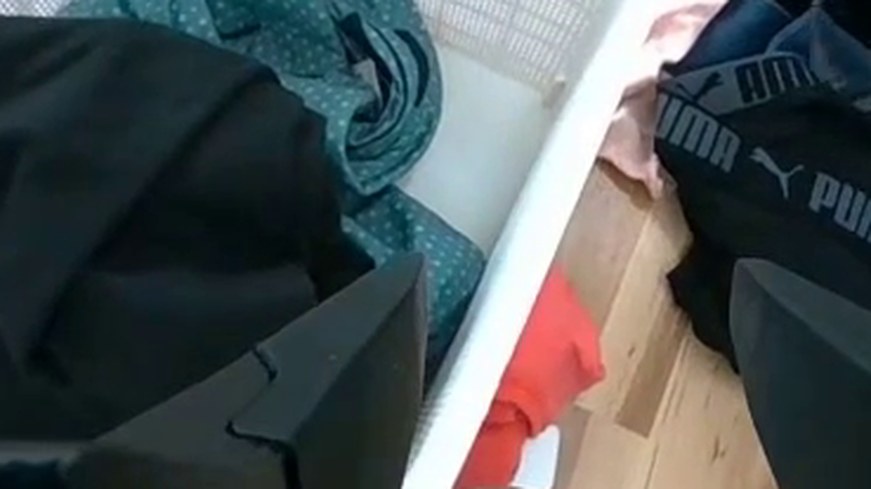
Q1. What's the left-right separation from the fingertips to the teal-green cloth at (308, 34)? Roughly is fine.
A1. left 12 cm

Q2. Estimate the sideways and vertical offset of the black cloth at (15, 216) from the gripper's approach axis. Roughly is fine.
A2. left 16 cm / down 4 cm

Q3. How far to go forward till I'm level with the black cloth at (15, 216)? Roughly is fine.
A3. 12 cm

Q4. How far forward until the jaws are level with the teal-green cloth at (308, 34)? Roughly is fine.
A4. 32 cm

